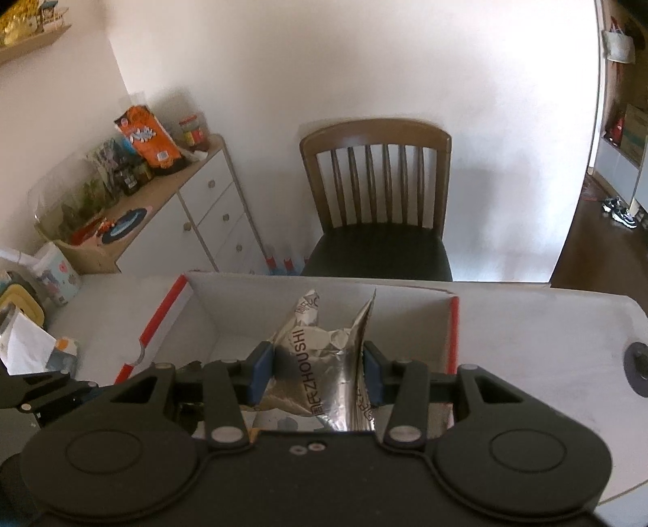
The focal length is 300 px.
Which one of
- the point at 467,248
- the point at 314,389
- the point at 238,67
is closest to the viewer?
the point at 314,389

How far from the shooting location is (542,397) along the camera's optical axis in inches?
9.15

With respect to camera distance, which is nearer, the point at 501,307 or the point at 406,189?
the point at 501,307

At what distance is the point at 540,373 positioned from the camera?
9.87 inches

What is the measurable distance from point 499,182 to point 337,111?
580 mm

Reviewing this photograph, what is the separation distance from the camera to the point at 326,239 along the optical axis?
40.35 inches

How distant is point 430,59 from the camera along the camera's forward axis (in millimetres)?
632

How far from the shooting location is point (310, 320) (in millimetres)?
138

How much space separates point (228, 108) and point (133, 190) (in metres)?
0.410

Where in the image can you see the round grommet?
[638,365]

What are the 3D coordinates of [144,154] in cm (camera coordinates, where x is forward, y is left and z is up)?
(78.9, 54.9, 38.8)

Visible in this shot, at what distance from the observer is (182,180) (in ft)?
2.552

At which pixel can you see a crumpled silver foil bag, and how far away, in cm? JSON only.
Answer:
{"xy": [324, 365], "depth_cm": 12.5}

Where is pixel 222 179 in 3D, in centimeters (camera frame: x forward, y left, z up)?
(95.7, 32.3, 32.8)

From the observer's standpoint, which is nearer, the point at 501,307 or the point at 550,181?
the point at 501,307

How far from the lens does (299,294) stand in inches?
10.93

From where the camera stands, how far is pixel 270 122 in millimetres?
878

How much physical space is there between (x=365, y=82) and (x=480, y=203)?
1.843 ft

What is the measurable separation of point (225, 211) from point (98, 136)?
0.557m
